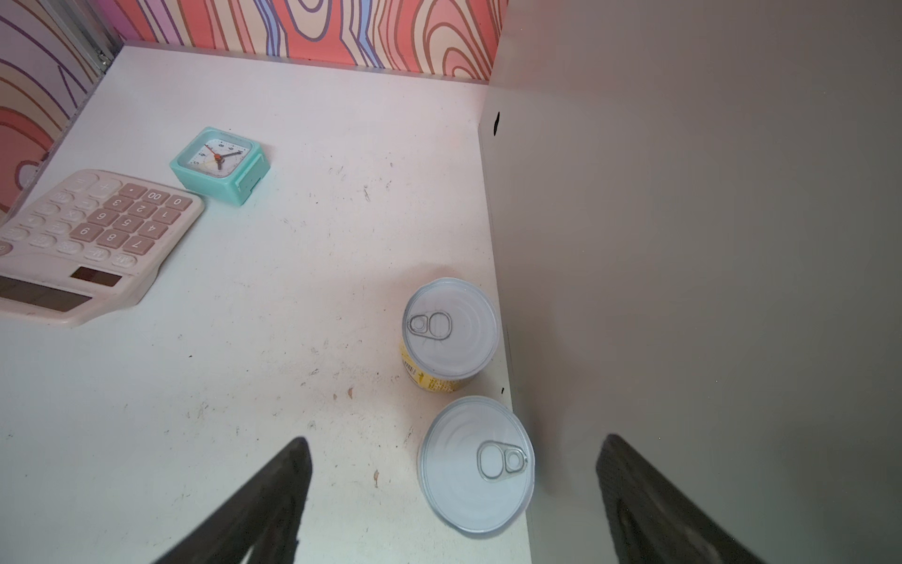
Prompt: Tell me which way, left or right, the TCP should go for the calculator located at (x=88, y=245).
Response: left

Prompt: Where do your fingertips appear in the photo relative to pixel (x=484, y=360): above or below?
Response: below

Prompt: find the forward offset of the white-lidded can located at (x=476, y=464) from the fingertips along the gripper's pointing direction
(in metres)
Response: approx. 0.069 metres

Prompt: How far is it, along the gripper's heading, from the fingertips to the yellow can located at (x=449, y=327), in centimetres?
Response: approx. 13.6 centimetres

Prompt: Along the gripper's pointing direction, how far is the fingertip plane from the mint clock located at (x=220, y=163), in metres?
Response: approx. 0.269 metres

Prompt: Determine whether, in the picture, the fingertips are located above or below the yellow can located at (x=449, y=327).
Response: below

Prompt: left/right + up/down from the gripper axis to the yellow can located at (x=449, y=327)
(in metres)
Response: 0.001 metres left, 0.051 metres down

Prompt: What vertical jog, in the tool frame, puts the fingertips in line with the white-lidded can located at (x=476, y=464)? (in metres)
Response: 0.103 metres down

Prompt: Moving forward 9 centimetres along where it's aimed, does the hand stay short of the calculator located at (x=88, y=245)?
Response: yes

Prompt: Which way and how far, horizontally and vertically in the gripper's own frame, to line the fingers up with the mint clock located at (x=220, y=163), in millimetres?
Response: 229 millimetres left, 41 millimetres up

